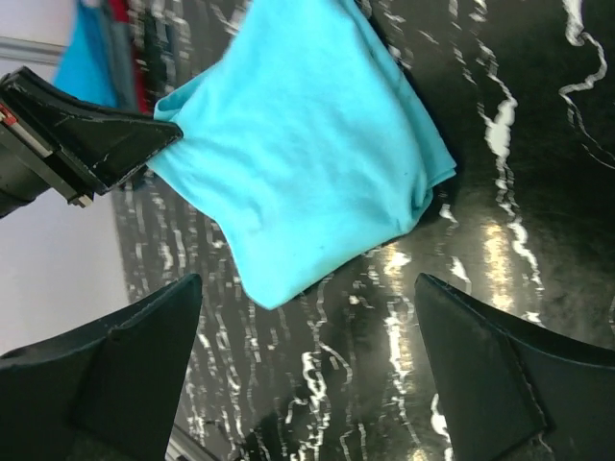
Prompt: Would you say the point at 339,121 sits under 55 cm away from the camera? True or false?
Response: True.

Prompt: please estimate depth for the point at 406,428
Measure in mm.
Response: Approx. 268 mm.

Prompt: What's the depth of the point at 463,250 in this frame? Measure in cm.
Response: Approx. 21.8 cm.

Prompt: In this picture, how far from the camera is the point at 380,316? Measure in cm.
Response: Approx. 27.1 cm.

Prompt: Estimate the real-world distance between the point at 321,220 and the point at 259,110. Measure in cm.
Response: Approx. 10.1 cm.

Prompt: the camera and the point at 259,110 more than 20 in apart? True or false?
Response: False.

